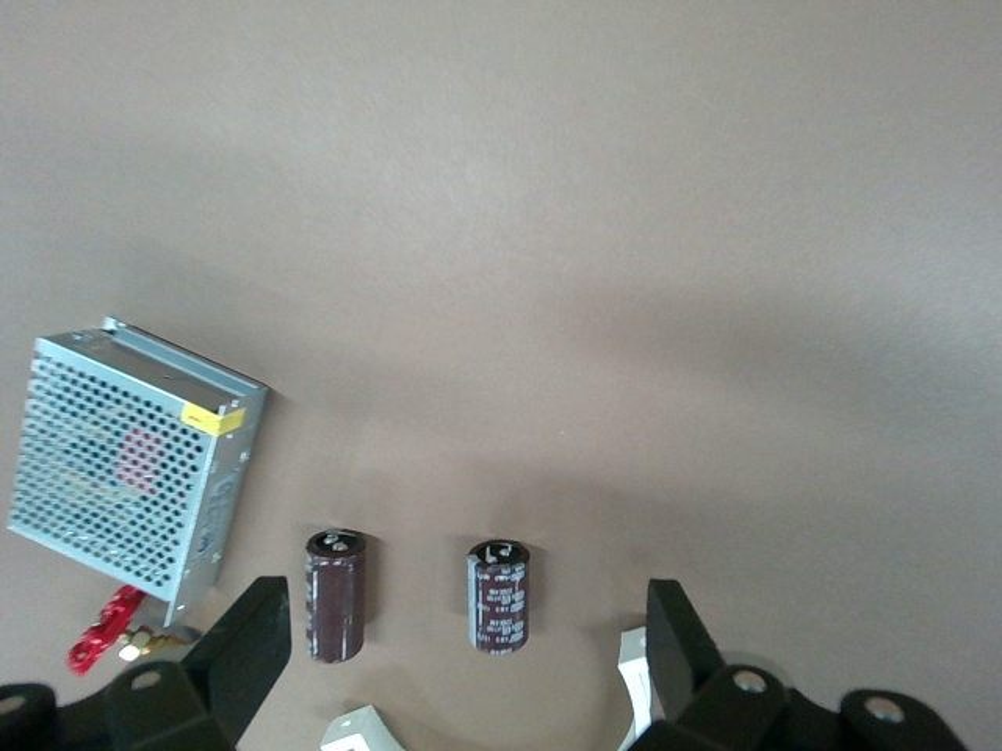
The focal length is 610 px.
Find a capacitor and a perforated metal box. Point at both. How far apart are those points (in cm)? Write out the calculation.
Capacitor: pixel (501, 598), depth ≈ 28.7 cm
Perforated metal box: pixel (127, 460), depth ≈ 29.2 cm
Gap across the image ≈ 19.3 cm
Depth gap = 29.2 − 28.7 = 0.5 cm
Straight-line distance = √(gap across the image² + depth gap²) = √(19.3² + 0.5²) = 19.3 cm
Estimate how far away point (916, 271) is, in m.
0.251
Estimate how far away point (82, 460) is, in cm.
29.6
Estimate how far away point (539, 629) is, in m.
0.316
